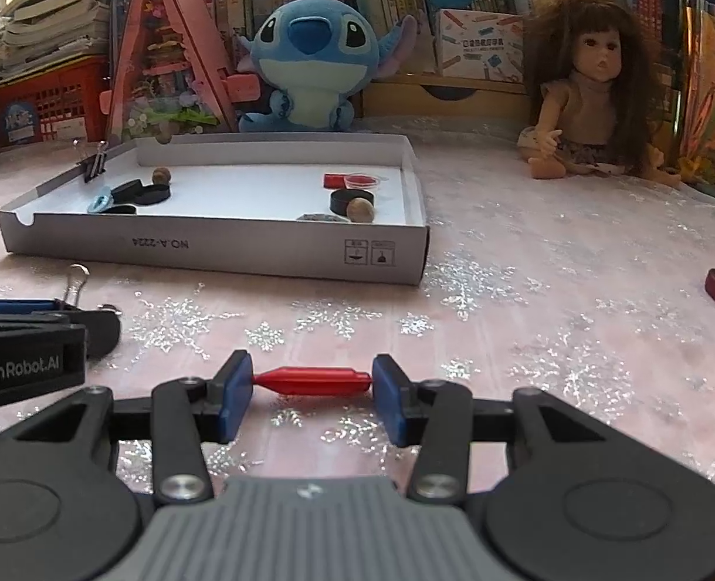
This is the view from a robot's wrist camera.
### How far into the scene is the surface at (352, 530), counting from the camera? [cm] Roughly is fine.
5 cm.

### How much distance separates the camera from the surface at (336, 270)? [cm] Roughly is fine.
24 cm.

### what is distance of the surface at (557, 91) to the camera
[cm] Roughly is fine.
45 cm.

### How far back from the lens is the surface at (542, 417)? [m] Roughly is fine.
0.09 m.

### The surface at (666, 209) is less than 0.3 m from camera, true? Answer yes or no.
No.

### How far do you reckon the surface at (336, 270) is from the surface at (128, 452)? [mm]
145 mm.

